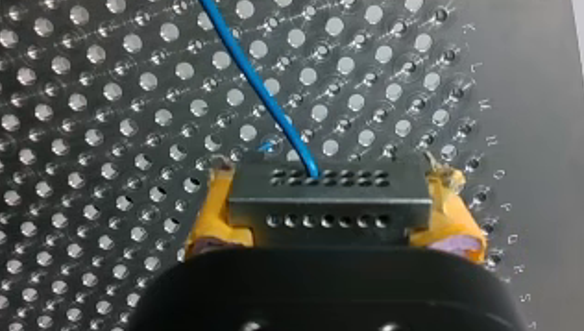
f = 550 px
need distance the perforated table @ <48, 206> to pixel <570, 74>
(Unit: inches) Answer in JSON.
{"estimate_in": 11.4}
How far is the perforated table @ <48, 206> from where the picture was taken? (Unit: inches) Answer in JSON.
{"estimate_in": 12.7}
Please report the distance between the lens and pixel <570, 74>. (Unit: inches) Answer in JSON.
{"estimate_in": 10.6}
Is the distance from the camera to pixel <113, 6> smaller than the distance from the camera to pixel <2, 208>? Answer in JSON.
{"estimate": true}
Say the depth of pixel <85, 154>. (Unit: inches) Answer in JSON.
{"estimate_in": 12.2}
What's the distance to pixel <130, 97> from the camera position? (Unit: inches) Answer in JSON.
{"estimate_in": 11.6}
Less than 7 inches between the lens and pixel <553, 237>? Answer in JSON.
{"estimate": false}
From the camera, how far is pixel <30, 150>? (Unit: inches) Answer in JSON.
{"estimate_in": 12.3}
